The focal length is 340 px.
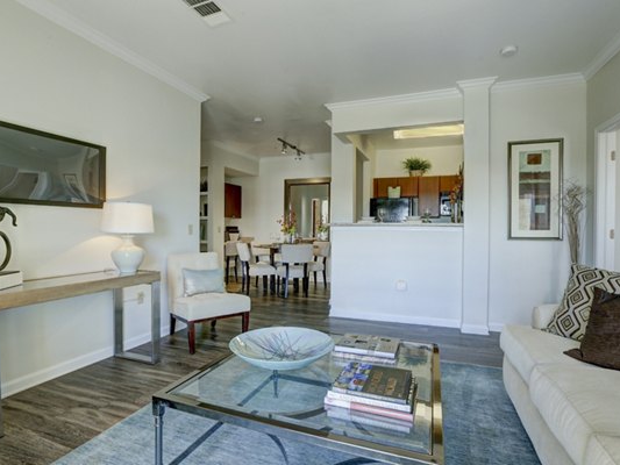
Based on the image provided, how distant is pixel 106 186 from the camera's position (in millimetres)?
2975

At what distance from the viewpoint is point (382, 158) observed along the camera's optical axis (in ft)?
22.8

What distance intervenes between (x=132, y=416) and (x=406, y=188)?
5.71 metres

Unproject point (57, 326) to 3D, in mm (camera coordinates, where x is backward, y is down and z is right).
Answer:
(-2612, 717, -1932)

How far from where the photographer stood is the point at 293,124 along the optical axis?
17.2ft

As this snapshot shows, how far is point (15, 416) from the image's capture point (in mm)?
2035

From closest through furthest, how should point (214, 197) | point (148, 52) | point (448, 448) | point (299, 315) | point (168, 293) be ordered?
1. point (448, 448)
2. point (148, 52)
3. point (168, 293)
4. point (299, 315)
5. point (214, 197)

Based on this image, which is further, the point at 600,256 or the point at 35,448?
the point at 600,256

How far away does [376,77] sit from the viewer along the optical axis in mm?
3543

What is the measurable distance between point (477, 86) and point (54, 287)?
4.21 m

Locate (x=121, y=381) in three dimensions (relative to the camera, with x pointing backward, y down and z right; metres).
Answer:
(-2.51, 1.10, -1.38)

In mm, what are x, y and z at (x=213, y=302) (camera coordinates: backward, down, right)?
(-3148, 651, -892)

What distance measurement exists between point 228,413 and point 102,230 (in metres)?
2.17

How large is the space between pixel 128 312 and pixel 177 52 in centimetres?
245

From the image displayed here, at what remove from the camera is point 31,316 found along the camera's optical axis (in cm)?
245

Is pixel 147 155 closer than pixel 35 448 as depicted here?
No

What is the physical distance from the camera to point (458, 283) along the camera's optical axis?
3.88 metres

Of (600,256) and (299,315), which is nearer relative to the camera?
(600,256)

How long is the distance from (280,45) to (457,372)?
3.07m

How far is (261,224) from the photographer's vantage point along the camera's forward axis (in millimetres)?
7893

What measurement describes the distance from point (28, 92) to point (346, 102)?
3.15m

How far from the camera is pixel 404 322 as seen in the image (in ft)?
13.3

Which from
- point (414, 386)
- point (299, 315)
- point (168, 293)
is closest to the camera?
point (414, 386)
